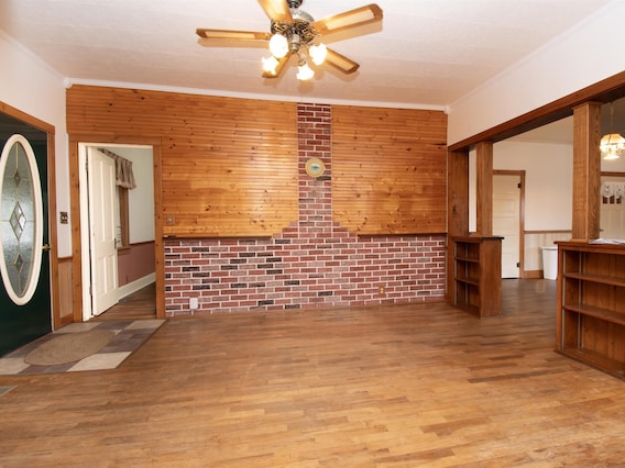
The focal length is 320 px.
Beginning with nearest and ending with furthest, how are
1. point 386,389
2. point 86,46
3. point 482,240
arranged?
point 386,389, point 86,46, point 482,240

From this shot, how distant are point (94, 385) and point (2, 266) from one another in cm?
152

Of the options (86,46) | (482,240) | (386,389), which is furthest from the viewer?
(482,240)

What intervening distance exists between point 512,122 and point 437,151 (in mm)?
1235

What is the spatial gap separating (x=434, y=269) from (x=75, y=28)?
15.8 ft

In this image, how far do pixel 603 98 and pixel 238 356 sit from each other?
12.4 feet

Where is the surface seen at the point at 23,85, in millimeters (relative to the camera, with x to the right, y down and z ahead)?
(-2801, -1451, 3246)

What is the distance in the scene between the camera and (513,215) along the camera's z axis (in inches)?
244

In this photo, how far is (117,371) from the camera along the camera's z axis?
2619 mm

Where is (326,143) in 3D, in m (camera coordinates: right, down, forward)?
(0.20, -1.23, 4.31)

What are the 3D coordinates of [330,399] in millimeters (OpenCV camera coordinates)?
(126, 1100, 2117)

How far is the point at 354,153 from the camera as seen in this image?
436 cm

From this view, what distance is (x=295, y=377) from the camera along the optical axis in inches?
96.3

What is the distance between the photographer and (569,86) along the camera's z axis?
2.72 metres

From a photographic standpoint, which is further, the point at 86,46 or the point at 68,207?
the point at 68,207

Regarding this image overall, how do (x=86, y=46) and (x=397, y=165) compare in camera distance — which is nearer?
(x=86, y=46)

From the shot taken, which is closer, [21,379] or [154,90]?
[21,379]

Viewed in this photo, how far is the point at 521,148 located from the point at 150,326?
704cm

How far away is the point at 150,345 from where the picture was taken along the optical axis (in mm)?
3185

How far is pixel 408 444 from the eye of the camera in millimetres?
1667

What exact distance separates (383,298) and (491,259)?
4.89ft

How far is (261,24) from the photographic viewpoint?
270cm

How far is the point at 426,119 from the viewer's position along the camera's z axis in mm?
4521
